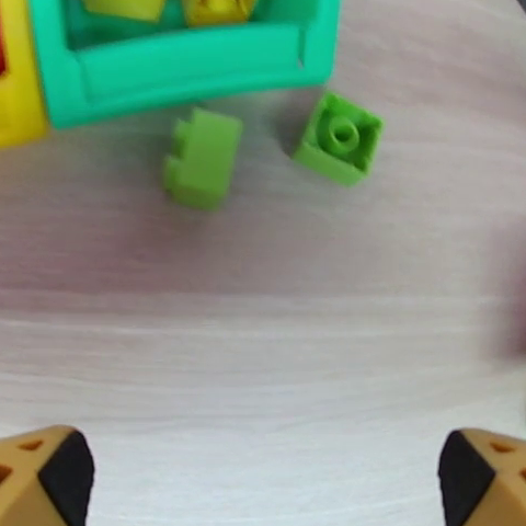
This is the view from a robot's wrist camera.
Prompt: If each half of the frame held a separate inventory, which half's inventory, left or right, would contain the green lego at pixel (342, 135)?
Response: Right

Prompt: A person stands in front of the camera, facing it. Which of their hands, left or right, is nearer to the green container at pixel (104, 66)?
Response: Right

